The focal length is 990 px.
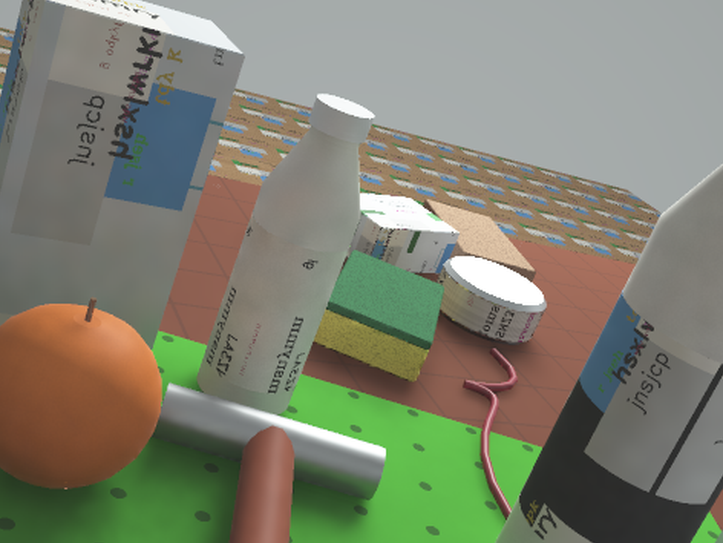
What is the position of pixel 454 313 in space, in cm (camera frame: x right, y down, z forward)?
(6.9, 3.2, 73.8)

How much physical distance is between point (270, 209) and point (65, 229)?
104 mm

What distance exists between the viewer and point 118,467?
0.401 m

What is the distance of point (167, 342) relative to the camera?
0.560 metres

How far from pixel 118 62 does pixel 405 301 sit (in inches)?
10.71

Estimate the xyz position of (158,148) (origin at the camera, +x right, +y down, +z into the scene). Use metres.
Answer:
(-0.101, -0.061, 0.491)

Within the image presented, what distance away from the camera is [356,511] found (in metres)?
0.475

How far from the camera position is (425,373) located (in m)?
0.646

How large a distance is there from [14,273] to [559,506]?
28.6cm

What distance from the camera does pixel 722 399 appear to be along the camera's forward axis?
391mm

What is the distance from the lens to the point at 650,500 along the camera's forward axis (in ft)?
1.340

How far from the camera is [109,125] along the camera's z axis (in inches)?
18.73

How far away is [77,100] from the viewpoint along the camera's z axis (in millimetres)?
464

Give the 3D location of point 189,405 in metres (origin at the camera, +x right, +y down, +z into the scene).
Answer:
(-0.081, 0.063, 0.461)

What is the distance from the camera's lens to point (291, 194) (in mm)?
480
